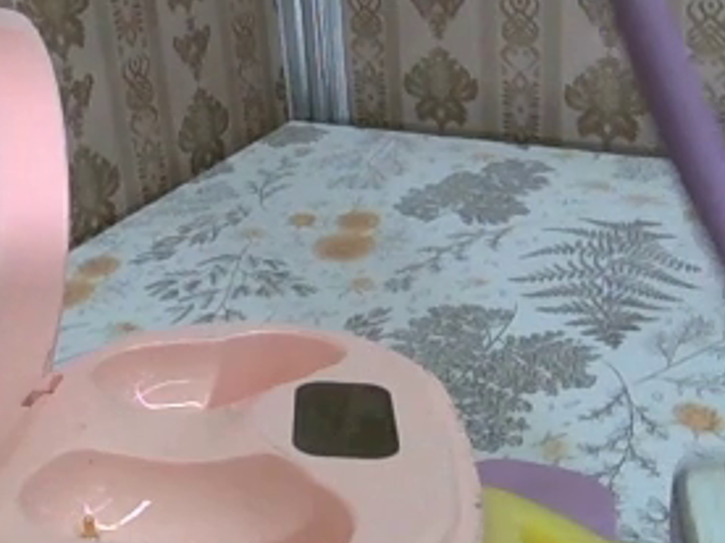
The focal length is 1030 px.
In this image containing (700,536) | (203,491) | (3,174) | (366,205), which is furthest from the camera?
(366,205)

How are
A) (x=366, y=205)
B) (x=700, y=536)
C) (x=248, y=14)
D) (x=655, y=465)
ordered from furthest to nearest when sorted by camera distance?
(x=248, y=14) > (x=366, y=205) > (x=655, y=465) > (x=700, y=536)

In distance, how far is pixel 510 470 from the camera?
418mm

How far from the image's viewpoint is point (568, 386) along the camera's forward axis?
0.510 m

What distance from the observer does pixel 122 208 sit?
0.748m

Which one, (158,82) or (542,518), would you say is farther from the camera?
(158,82)

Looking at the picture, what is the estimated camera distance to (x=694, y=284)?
596 millimetres

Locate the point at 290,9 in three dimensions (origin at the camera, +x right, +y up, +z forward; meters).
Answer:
(-0.064, 0.232, 0.889)

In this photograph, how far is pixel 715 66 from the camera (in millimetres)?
778

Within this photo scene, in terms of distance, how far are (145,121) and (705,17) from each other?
0.414 metres

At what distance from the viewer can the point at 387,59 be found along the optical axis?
0.901m

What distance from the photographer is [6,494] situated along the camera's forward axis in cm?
7.0

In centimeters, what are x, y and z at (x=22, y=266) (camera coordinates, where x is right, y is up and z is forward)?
(-3.5, 0.0, 10.3)

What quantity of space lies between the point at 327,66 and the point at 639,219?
348 millimetres

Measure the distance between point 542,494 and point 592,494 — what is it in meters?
0.019

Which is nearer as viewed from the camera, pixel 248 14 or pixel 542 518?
pixel 542 518

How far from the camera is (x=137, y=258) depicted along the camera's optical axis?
668 millimetres

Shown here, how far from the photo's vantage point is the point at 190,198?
754 millimetres

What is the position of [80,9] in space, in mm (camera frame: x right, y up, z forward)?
(-194, 181, 676)

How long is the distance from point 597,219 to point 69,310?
33.7 cm

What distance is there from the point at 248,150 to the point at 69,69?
20.2cm

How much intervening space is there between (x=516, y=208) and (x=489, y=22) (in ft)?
0.698

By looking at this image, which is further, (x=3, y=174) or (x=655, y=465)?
(x=655, y=465)
